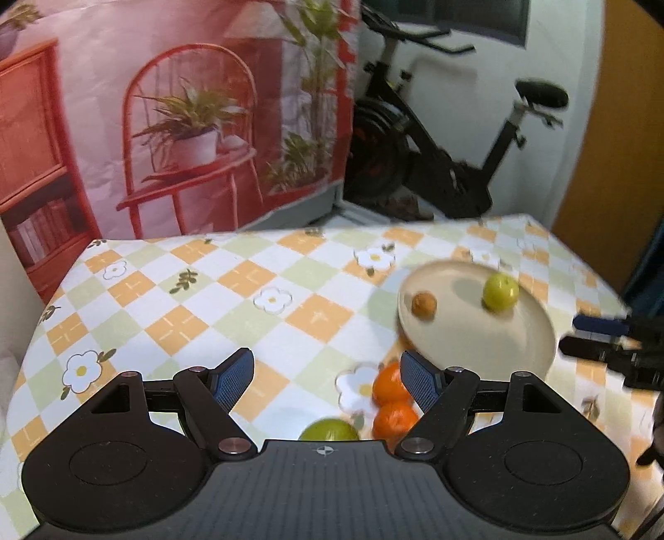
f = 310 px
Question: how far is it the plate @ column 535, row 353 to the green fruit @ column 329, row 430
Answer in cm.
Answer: 25.1 cm

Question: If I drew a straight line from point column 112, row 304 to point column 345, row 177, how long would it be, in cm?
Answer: Best guess: 128.5 cm.

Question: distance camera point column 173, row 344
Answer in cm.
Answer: It's 29.3 cm away.

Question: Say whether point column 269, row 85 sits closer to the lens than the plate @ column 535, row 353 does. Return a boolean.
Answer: false

